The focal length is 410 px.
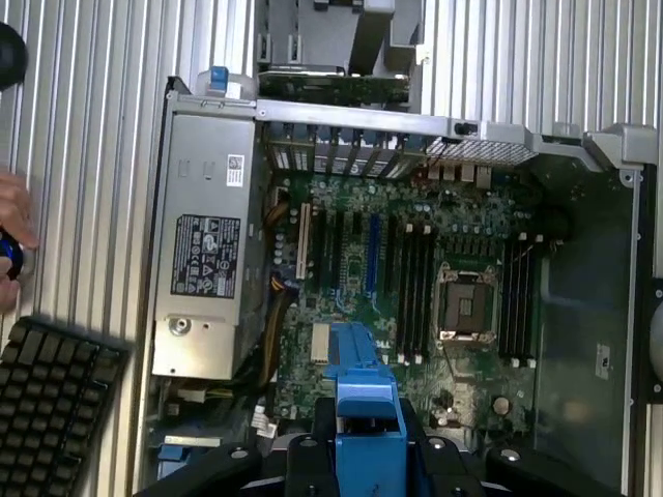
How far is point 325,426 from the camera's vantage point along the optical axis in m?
0.111

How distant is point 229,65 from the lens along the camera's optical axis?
19.41 inches

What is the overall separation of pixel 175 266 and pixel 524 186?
15.90 inches

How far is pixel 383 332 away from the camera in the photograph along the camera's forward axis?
1.563ft

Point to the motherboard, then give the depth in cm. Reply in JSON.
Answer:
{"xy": [414, 281], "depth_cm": 48.0}

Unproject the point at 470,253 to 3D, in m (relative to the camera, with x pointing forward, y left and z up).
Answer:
(0.484, -0.166, 0.000)

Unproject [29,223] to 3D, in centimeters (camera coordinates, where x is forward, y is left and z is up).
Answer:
(47.8, 35.7, 3.6)

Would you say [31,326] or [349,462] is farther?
[31,326]

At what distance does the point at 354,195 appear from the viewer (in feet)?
1.580

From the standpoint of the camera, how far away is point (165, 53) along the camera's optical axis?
489mm

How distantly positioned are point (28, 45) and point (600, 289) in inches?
27.34

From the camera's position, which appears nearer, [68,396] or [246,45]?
[68,396]

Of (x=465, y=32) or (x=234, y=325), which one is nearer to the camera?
(x=234, y=325)

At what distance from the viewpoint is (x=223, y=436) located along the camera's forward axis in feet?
1.120

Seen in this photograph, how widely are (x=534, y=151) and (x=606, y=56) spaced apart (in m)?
0.296

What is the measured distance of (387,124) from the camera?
33.2 centimetres

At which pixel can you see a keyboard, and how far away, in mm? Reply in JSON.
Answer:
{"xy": [52, 405], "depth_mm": 439}

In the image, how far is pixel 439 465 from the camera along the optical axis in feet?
0.294

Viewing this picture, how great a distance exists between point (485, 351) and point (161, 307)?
364mm
